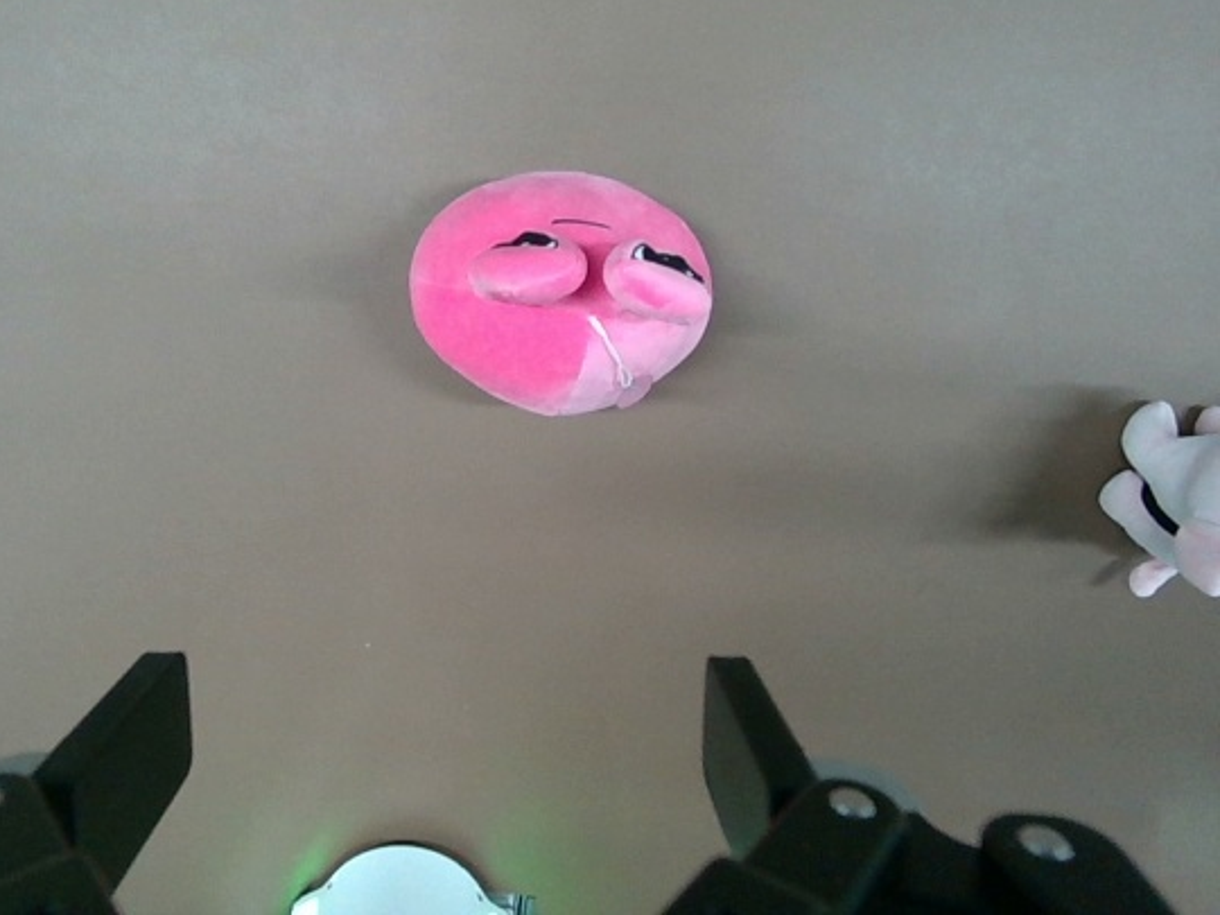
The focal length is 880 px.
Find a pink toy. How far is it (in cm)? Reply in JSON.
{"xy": [559, 283], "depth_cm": 43.7}
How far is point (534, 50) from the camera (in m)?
0.580
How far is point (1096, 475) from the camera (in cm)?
62.8
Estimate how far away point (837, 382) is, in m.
0.620
